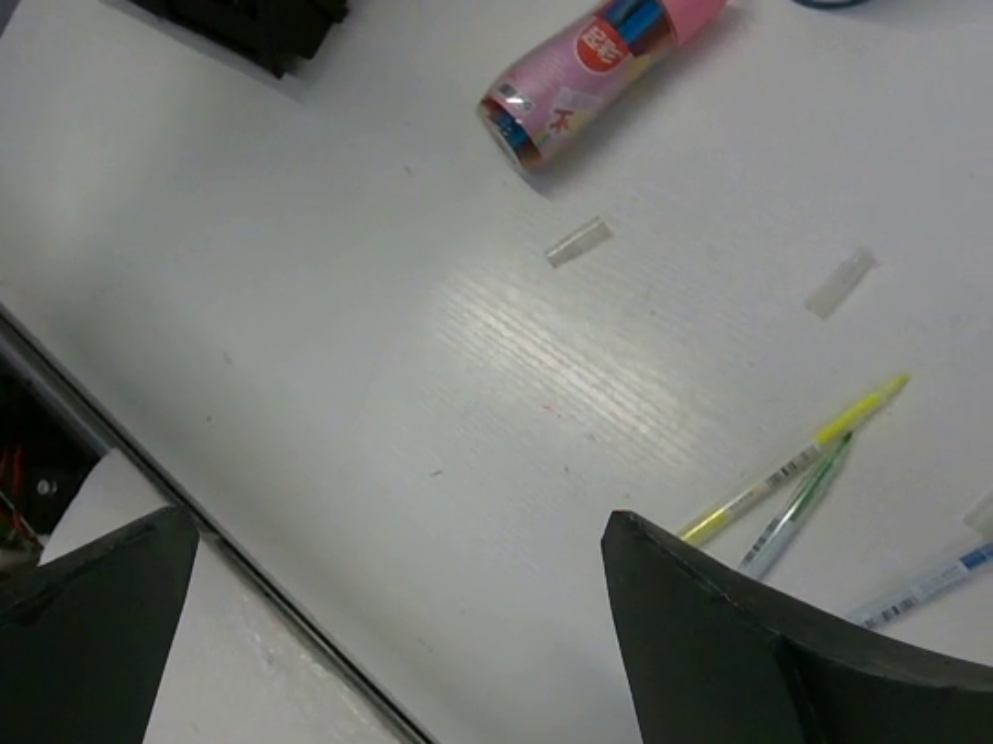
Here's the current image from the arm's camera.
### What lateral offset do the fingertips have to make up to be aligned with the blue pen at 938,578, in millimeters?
Right 213 millimeters.

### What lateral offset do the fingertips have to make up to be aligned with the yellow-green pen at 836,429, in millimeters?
Right 184 millimeters.

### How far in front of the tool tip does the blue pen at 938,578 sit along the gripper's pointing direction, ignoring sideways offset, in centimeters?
Roughly 6.0 centimeters.

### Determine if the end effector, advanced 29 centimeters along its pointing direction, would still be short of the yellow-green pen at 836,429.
No.

